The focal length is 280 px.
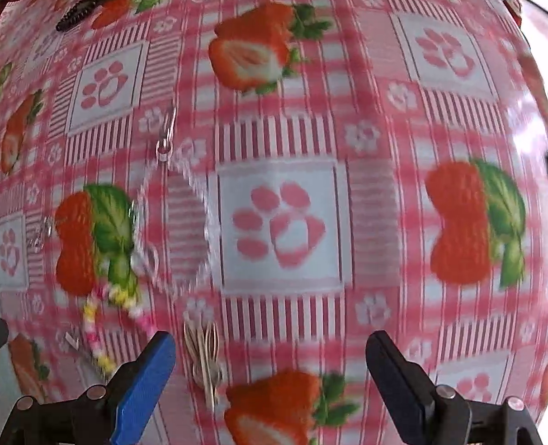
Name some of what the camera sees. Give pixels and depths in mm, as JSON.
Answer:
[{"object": "tan hair clip", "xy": [205, 354], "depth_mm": 147}]

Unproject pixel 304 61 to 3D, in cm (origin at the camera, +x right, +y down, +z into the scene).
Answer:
(1.9, -10.2, 15.4)

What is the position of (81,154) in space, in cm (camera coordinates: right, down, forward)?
(-14.2, -5.7, 16.8)

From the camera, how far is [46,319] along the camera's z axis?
0.164m

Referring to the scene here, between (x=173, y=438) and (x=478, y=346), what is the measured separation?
0.728 feet

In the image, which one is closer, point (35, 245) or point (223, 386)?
point (223, 386)

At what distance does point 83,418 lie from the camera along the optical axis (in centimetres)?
4.7

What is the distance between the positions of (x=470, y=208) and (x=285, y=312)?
0.128 meters

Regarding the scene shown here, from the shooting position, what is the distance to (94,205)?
0.163m

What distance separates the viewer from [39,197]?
0.171 m

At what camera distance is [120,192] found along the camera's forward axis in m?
0.161

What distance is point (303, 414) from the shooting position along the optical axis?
0.138m

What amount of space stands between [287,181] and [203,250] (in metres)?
0.060

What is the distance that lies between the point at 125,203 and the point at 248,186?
8.1 centimetres

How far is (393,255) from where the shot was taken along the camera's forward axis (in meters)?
0.140

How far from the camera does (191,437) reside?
0.473ft

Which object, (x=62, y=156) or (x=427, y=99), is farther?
(x=62, y=156)
